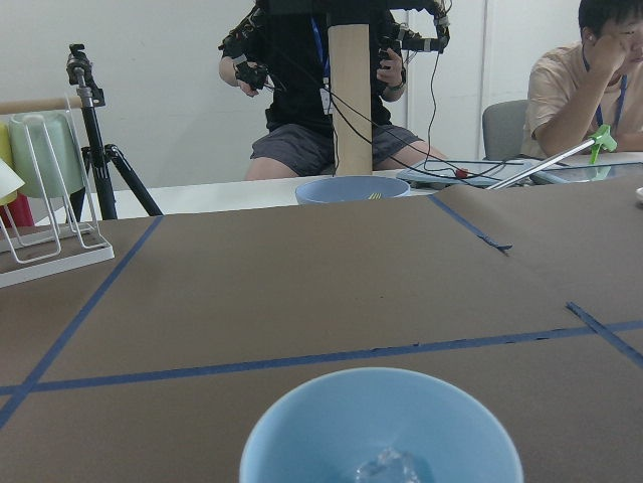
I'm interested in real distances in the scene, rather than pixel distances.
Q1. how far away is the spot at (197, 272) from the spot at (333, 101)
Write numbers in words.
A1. eight hundred seventy-four millimetres

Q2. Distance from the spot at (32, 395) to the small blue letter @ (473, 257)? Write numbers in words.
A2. not visible

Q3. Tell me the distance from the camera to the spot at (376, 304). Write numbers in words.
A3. three hundred ninety-one millimetres

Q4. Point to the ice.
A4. (388, 465)

